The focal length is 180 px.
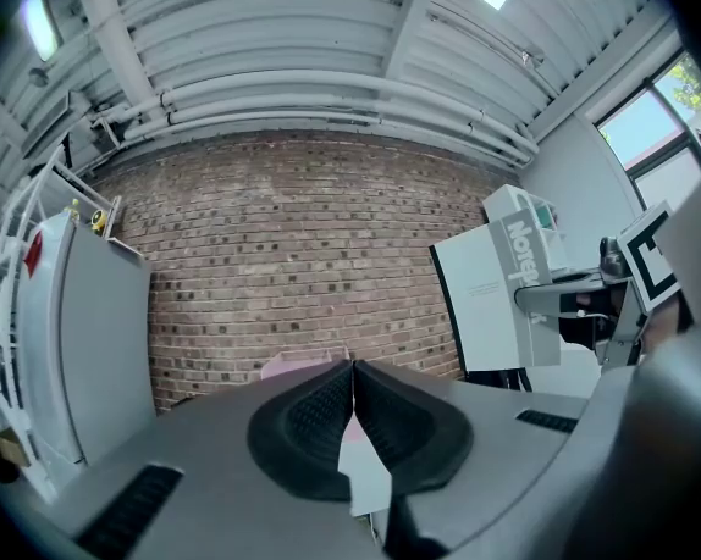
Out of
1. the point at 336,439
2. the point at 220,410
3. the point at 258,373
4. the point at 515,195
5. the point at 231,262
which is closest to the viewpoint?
the point at 220,410

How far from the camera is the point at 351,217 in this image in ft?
3.435

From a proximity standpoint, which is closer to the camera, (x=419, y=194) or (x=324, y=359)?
(x=324, y=359)

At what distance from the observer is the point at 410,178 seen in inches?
47.81

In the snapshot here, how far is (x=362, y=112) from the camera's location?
1059 millimetres

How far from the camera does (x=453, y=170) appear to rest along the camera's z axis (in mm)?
1354

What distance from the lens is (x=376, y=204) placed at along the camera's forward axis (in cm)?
110.3

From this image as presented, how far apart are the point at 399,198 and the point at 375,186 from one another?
0.185 m

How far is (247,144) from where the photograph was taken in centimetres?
103.1

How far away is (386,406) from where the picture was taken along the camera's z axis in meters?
0.078

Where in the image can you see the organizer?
(304, 362)

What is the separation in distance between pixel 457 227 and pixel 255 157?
1.502m

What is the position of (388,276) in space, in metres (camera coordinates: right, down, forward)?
(0.215, -0.020, 1.017)

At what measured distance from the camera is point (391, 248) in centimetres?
105.5

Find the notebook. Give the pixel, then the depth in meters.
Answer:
[498,286], 0.194 meters

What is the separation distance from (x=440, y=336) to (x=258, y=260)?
1.099m

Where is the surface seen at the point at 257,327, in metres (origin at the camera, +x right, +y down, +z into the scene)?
(-0.453, 0.235, 0.834)

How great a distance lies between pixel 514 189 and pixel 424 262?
37.78 inches
